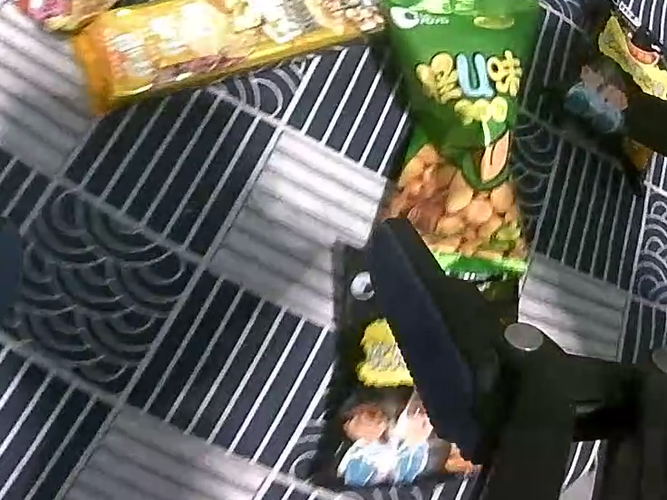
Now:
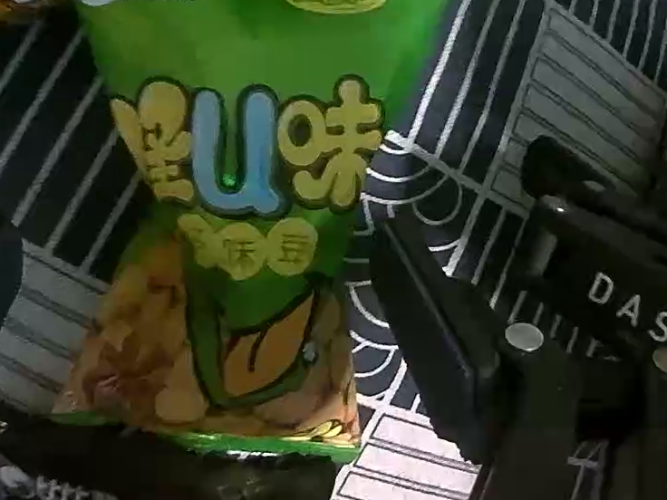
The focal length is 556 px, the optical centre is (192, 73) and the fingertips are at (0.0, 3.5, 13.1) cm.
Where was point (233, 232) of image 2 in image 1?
[478, 104]
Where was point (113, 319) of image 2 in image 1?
[409, 183]
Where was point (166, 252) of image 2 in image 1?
[427, 147]
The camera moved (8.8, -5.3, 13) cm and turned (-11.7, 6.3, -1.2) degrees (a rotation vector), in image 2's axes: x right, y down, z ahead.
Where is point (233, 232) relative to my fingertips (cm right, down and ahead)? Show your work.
In image 1: (478, 104)
Lens distortion: large, but it mostly cancels out here
Without the rotation = (478, 104) rotated by (11.7, -6.3, 1.2) degrees = (407, -4)
Shift in y = -4 - 232 = -236 px
Pixels from centre = -4 - 73 = -77 px
Depth = (focal length * move down - pixels from centre * move ahead) / shift = (556 * (-5.3) - (-77) * 13) / (-236) = (-2946.8 - (-1001)) / (-236) = -1945.8 / (-236) = 8.2 cm
Right of the camera = (x - centre x) * depth / focal length = (233 - 192) * 8.2 / 556 = 0.6 cm
Down from the camera = (y - centre y) * depth / focal length = (232 - 73) * 8.2 / 556 = 2.3 cm
From the fingertips = (right, down, depth) - fingertips = (0.6, 2.3, 8.2) - (0.0, 3.5, 13.1) = (0.6, -1.2, -4.9) cm
Between the fingers? no
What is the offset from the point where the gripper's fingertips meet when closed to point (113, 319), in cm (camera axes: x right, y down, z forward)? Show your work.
In image 1: (409, 183)
Lens distortion: large, but it mostly cancels out here
Without the rotation = (409, 183) rotated by (11.7, -6.3, 1.2) degrees = (337, 70)
Shift in y = 70 - 319 = -249 px
Pixels from centre = 70 - 73 = -3 px
Depth = (focal length * move down - pixels from centre * move ahead) / shift = (556 * (-5.3) - (-3) * 13) / (-249) = (-2946.8 - (-39)) / (-249) = -2907.8 / (-249) = 11.7 cm
Right of the camera: about -1.8 cm
Down from the camera: about 5.6 cm
From the fingertips = (right, down, depth) - fingertips = (-1.8, 5.6, 11.7) - (0.0, 3.5, 13.1) = (-1.8, 2.1, -1.4) cm
Between the fingers? maybe
